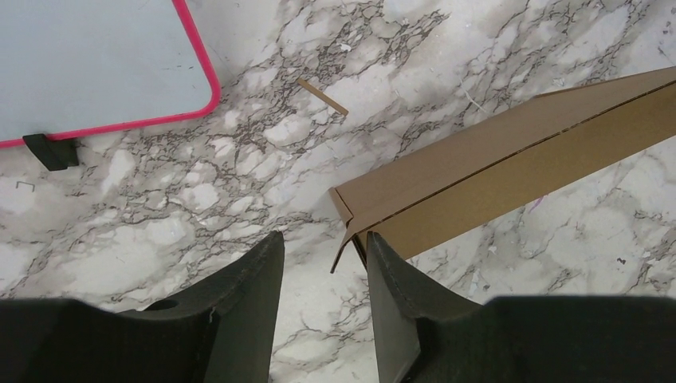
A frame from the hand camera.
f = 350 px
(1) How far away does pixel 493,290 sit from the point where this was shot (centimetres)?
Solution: 32.4 centimetres.
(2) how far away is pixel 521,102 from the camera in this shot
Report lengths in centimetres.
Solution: 30.5 centimetres.
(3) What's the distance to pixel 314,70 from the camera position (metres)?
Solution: 0.287 metres.
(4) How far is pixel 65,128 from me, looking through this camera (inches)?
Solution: 9.7 inches.
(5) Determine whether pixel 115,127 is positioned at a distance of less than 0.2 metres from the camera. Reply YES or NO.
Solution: NO.
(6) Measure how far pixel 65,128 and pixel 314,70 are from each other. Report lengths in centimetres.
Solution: 18.9 centimetres.
